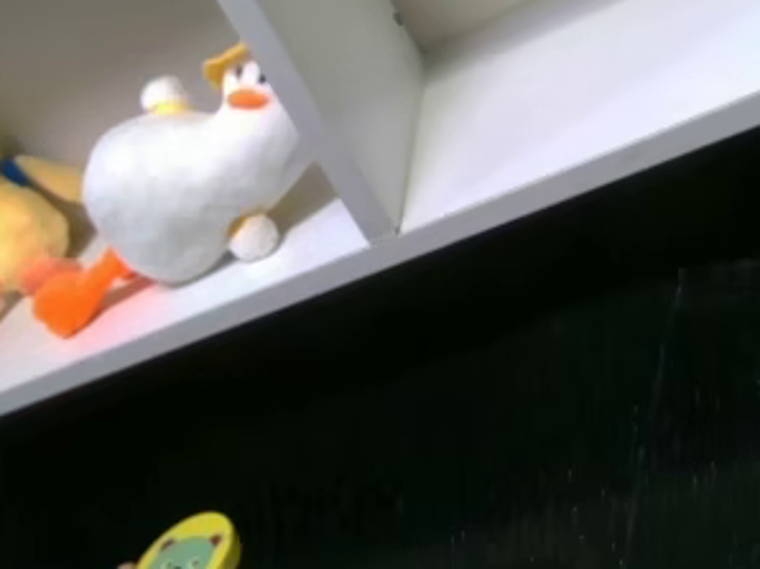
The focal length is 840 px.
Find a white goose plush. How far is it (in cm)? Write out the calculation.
Pixel: (190, 172)
Edges: (124, 124), (190, 279)
Size in pixels = sqrt((190 - 124)^2 + (279 - 124)^2) = 168 px
Actual size ≈ 7.5 cm
Distance = focal length * actual size / size in pixels = 840 * 7.5 / 168 = 37.5 cm
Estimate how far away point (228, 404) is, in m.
0.456
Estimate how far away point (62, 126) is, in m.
0.505
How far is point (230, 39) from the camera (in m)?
0.469
